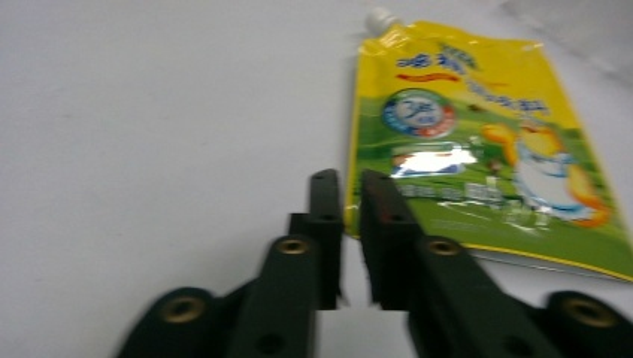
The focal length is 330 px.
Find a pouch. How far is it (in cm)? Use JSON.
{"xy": [478, 149], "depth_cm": 17.2}
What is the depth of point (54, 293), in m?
0.128
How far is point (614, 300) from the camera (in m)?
0.152
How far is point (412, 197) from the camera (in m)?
0.156
